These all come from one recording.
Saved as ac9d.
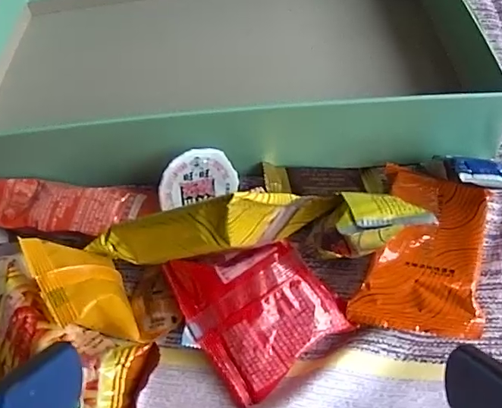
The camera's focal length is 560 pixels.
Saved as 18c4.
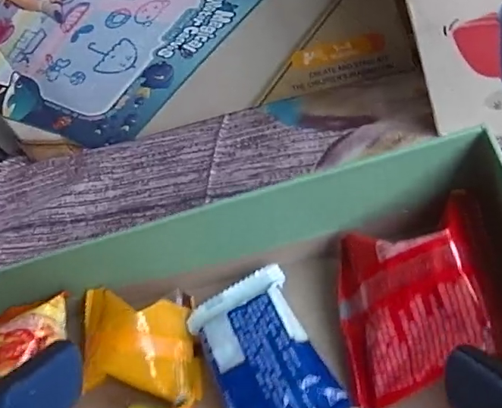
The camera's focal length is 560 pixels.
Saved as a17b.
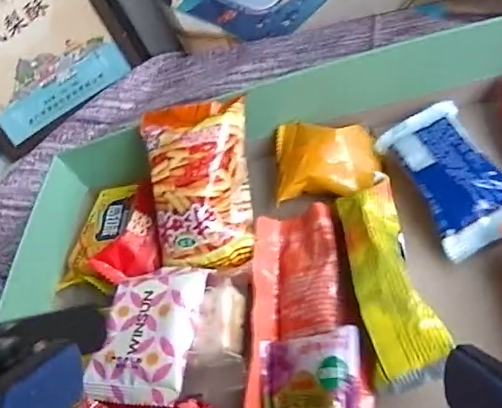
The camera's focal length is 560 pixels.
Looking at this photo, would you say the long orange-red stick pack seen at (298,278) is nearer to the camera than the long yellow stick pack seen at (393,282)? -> Nope
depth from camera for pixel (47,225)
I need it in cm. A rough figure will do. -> Approx. 37 cm
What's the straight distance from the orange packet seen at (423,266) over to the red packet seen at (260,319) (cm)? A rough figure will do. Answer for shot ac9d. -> Approx. 9 cm
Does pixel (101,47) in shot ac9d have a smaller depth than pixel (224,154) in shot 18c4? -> Nope
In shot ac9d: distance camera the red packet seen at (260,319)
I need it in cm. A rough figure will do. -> Approx. 27 cm
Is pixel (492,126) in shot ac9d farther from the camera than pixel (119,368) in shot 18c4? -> Yep
